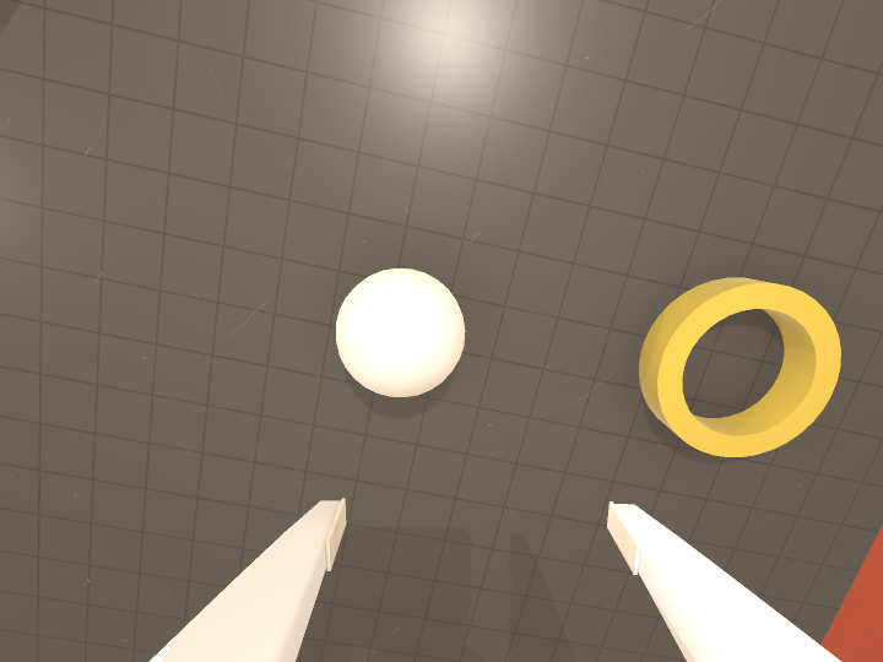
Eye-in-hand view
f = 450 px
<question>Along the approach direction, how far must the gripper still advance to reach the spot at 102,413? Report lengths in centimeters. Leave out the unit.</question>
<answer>15.5</answer>
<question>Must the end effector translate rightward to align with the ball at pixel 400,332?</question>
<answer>No.</answer>
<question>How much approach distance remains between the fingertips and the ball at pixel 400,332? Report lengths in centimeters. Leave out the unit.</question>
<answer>9.2</answer>
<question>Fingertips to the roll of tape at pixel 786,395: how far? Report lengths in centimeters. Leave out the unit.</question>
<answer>25.0</answer>
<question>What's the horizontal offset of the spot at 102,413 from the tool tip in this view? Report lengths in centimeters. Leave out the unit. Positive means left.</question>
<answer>+21.9</answer>
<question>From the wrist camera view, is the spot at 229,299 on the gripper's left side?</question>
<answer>Yes.</answer>
